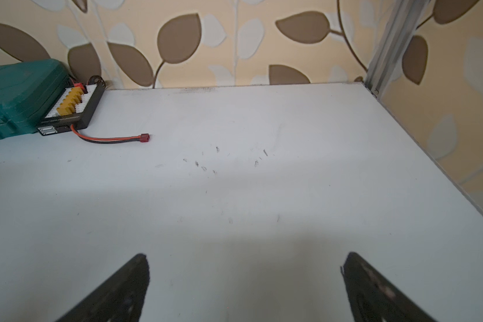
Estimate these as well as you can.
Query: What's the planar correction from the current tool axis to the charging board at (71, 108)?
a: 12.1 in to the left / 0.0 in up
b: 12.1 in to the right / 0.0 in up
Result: a
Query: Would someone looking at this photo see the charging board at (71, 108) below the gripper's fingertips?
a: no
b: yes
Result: a
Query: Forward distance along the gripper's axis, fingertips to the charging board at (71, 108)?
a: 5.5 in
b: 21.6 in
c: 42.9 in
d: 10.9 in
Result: d
